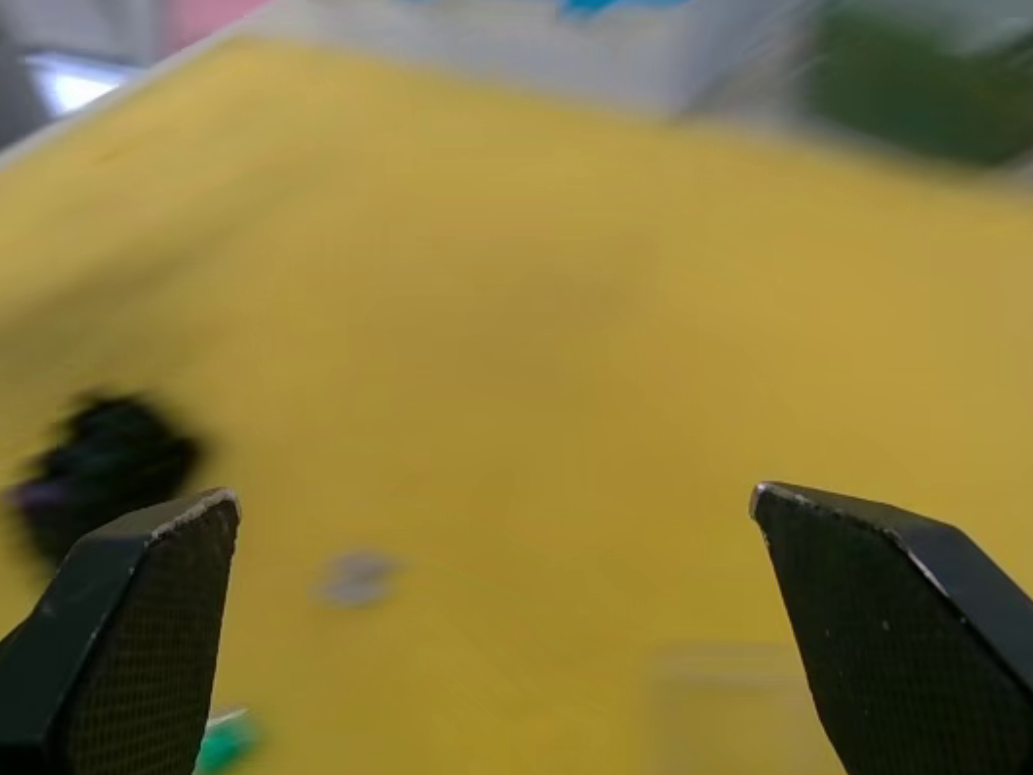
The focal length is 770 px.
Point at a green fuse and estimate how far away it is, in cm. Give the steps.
Position in the image: (229, 737)
Edge pixels: (219, 774), (237, 710)
Size in the image = √((237 − 219)² + (774 − 710)²) = 66 px
Physical size ≈ 1.8 cm
Depth = focal length × physical size ÷ size in the image = 770 × 1.8 ÷ 66 = 21.0 cm
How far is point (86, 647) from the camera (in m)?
0.062
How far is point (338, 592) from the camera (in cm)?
24.9
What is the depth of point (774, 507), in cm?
9.9
